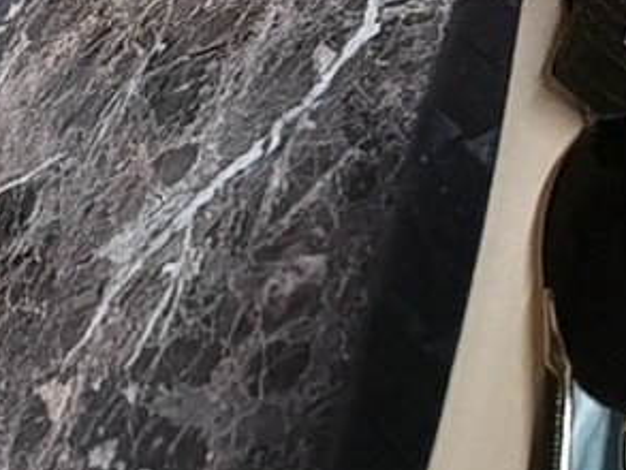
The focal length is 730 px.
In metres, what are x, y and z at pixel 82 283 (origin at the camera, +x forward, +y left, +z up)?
(0.231, 0.075, -0.015)

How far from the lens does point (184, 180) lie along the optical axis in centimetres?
23.3

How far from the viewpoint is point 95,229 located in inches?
9.45

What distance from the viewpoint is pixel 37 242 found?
0.249m

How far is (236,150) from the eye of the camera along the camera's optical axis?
0.231 m

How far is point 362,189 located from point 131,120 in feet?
0.329

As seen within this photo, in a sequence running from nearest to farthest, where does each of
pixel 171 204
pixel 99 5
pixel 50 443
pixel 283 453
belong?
1. pixel 283 453
2. pixel 50 443
3. pixel 171 204
4. pixel 99 5

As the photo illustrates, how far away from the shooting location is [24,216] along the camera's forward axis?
0.259 metres

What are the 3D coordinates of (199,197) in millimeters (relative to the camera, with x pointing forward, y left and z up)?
(227, 35, 12)

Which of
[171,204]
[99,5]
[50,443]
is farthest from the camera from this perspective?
[99,5]

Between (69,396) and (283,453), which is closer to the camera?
(283,453)

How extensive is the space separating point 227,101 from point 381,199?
0.073 meters

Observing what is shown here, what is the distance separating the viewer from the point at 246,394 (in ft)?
0.619

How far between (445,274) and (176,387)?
13.3 centimetres

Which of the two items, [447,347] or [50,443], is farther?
[50,443]

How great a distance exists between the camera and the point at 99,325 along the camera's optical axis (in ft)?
0.720

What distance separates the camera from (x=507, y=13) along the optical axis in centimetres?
9.9

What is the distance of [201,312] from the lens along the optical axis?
0.207 m

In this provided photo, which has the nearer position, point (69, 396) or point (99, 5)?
point (69, 396)

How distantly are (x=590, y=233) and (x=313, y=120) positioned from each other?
11.4 centimetres

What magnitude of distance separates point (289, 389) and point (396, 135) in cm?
7.8

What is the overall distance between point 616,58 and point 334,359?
0.100 metres

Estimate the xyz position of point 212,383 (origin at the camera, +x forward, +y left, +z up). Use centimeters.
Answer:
(19.4, 2.7, -4.0)
